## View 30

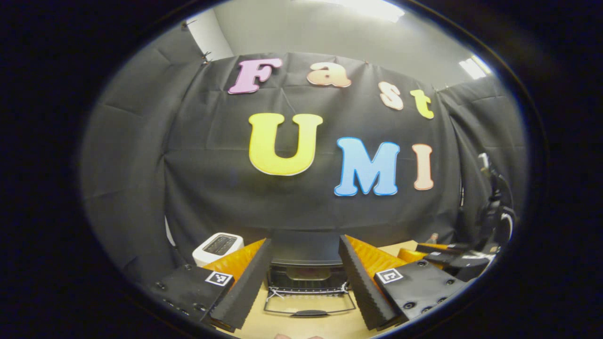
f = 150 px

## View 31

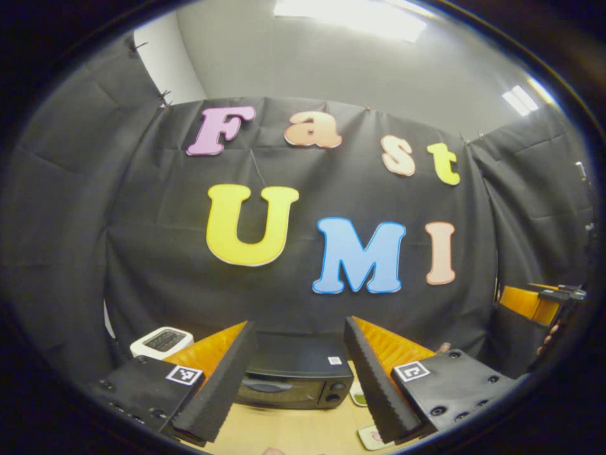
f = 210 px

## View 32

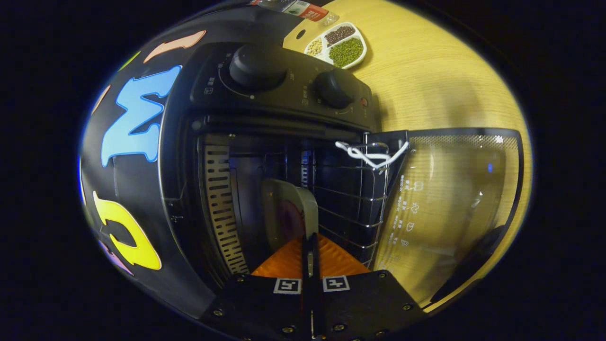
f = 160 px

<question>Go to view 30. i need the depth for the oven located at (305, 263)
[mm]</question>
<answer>339 millimeters</answer>
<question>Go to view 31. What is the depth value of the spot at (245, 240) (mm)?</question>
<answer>712 millimeters</answer>
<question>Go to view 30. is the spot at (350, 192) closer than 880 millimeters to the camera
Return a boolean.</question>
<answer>true</answer>
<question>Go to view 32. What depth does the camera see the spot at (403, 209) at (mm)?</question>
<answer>133 millimeters</answer>
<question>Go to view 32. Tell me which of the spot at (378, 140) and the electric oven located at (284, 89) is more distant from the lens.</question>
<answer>the spot at (378, 140)</answer>
